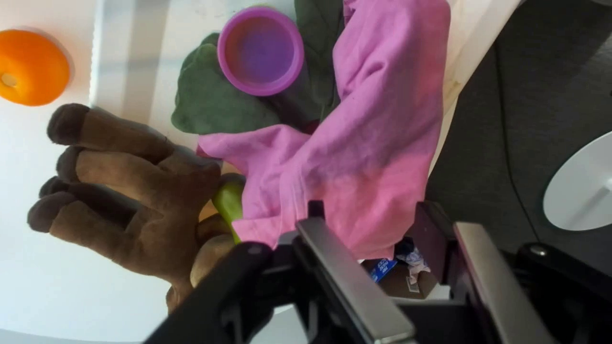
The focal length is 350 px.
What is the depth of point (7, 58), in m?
0.343
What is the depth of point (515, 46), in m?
1.141
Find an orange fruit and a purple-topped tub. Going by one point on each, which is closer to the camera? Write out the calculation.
Orange fruit: at (34, 67), depth ≈ 35.5 cm
Purple-topped tub: at (260, 49), depth ≈ 21.2 cm
Depths: 21.2 < 35.5
Closer: purple-topped tub
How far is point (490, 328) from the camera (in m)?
0.083
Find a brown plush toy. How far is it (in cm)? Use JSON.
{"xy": [148, 191], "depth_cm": 26.1}
